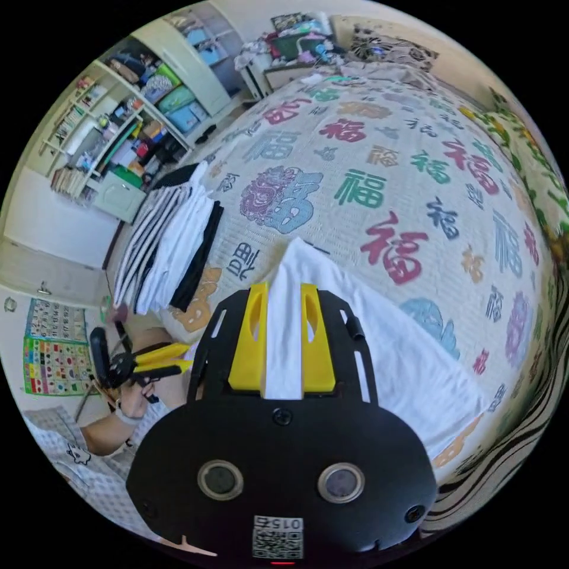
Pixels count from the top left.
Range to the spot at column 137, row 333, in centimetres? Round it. 29 cm.
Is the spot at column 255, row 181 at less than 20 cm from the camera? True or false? False.
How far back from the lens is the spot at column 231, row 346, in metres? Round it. 0.07 m.
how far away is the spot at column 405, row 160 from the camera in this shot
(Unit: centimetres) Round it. 21 cm.
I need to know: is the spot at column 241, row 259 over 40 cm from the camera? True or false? False.
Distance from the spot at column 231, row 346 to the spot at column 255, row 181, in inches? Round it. 13 in.
